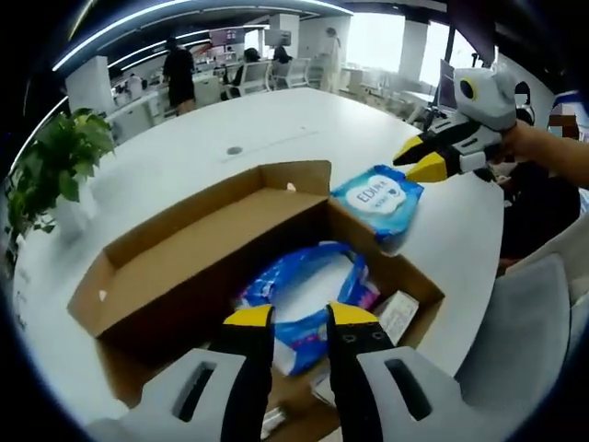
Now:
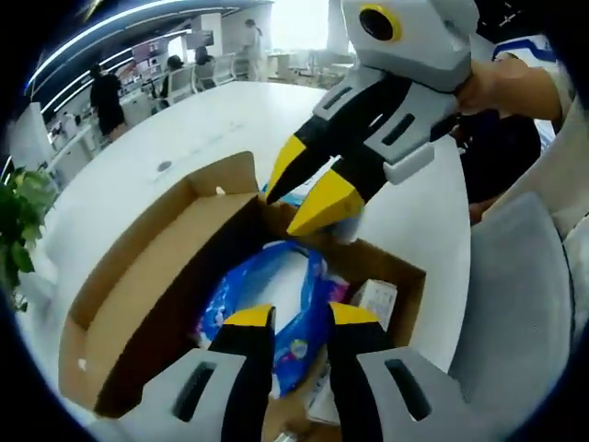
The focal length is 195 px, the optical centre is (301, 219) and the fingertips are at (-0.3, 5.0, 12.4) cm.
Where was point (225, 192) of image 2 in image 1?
[296, 190]
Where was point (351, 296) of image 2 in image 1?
[379, 303]
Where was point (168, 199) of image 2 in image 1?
[237, 182]
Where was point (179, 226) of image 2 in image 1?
[241, 207]
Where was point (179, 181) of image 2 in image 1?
[250, 169]
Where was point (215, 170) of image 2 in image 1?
[291, 168]
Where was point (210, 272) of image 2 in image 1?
[270, 250]
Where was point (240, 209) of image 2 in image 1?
[311, 206]
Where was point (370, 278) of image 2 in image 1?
[399, 290]
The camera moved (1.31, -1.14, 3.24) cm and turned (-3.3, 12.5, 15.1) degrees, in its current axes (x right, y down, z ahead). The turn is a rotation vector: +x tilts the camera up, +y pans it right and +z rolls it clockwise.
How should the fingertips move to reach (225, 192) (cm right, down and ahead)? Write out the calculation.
Same point in image 1: (296, 190)
Lens distortion: too large to triangulate
Depth by eye ~ 20.2 cm
Right of the camera ~ -8.3 cm
Down from the camera ~ -2.9 cm
From the fingertips = (right, down, depth) - fingertips = (-8.3, -2.9, 20.2) - (-0.3, 5.0, 12.4) = (-8.0, -7.9, 7.8) cm
Between the fingers? no
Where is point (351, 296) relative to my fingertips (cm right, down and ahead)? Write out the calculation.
Same point in image 1: (379, 303)
Lens distortion: too large to triangulate
Depth by eye ~ 17.0 cm
Right of the camera ~ 4.7 cm
Down from the camera ~ 7.2 cm
From the fingertips = (right, down, depth) - fingertips = (4.7, 7.2, 17.0) - (-0.3, 5.0, 12.4) = (5.0, 2.2, 4.6) cm
Between the fingers? no
